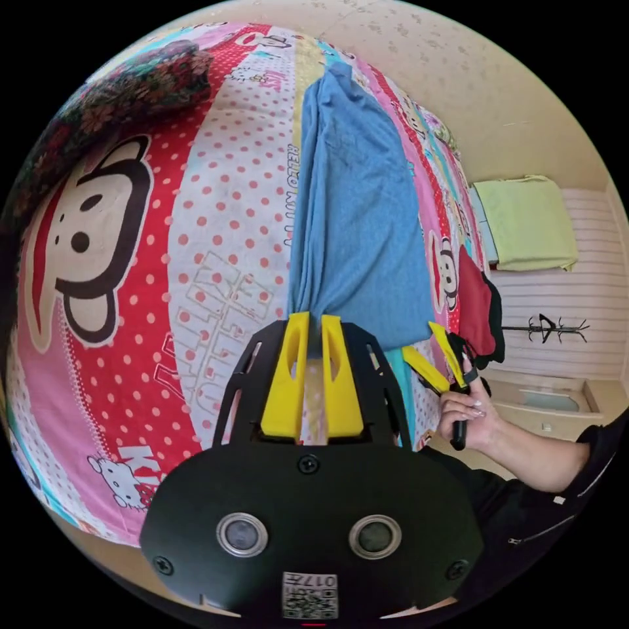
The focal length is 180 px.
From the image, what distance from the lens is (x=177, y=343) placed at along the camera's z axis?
110mm

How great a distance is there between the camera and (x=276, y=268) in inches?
5.84

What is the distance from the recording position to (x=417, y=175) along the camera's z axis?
0.33m

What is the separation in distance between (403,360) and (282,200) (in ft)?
0.85

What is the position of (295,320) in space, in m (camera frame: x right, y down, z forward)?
(-0.014, 0.000, 0.115)

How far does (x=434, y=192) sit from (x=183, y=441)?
2.220ft

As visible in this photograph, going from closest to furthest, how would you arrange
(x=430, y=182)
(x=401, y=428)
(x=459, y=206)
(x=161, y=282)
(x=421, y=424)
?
(x=401, y=428) < (x=161, y=282) < (x=421, y=424) < (x=430, y=182) < (x=459, y=206)

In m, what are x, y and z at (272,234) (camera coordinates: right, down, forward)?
(-0.038, -0.072, 0.144)

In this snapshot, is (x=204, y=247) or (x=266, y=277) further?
(x=266, y=277)

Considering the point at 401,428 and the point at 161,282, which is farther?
the point at 161,282

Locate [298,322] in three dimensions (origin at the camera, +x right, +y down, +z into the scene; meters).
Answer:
(-0.012, 0.001, 0.113)

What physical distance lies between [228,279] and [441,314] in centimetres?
42.7

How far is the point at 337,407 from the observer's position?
0.226 ft

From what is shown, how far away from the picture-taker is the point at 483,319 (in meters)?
0.43

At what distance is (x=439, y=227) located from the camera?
370 millimetres

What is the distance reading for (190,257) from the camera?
0.362 feet

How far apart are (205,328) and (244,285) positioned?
0.144 feet

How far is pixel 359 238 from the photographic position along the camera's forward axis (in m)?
0.20

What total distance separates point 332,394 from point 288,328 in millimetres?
48

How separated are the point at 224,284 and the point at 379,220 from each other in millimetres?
202

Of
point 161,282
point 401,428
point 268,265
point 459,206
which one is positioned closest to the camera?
point 401,428

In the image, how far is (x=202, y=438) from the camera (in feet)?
0.38

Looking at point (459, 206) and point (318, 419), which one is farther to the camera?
point (459, 206)
